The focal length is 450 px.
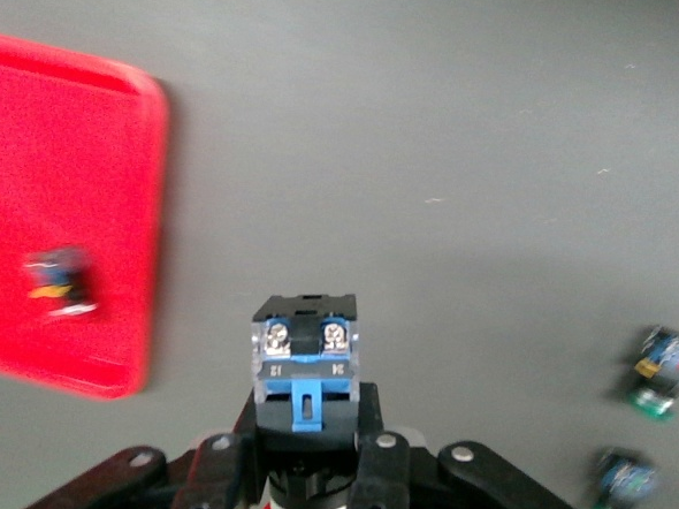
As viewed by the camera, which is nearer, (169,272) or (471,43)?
(471,43)

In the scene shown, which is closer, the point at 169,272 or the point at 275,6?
the point at 275,6

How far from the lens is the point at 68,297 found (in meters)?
0.433

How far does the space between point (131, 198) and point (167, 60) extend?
0.430 feet

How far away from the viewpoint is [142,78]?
37.6cm

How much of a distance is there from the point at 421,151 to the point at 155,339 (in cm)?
32.8

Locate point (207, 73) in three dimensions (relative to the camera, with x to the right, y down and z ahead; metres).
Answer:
(-0.116, -0.159, 0.392)

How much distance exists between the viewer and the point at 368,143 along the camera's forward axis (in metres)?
0.391

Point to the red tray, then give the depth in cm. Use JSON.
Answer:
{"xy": [76, 139], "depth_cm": 42.2}

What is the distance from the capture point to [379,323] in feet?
1.418

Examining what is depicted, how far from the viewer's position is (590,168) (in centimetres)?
37.3

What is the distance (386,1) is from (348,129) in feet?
0.344

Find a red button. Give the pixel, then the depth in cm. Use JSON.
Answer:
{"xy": [306, 364], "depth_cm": 12.0}

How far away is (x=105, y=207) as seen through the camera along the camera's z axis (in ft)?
1.430

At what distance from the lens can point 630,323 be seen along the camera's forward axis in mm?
401

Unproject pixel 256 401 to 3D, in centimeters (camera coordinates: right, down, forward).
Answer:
(-2.3, 4.1, 12.5)

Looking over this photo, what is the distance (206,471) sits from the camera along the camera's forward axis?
10.4cm

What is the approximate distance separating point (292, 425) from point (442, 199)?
308 mm

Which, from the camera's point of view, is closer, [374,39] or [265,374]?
[265,374]
